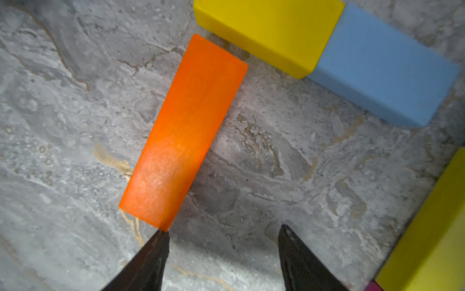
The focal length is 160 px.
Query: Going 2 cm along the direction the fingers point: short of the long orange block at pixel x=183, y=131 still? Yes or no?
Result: no
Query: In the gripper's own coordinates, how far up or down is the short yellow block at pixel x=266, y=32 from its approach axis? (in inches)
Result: It's 3.8 in up.
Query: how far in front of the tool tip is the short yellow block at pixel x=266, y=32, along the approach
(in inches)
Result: Something like 0.9 in.
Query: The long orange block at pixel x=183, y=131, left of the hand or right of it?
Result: Left, no doubt.
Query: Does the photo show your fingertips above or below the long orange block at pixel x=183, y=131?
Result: The fingertips appear below the long orange block at pixel x=183, y=131 in the photo.
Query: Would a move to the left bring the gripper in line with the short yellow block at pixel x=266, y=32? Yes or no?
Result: no
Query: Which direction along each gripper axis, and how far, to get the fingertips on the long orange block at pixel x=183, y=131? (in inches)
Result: You'd move 0.8 in left, 2.3 in up and 0.4 in forward.
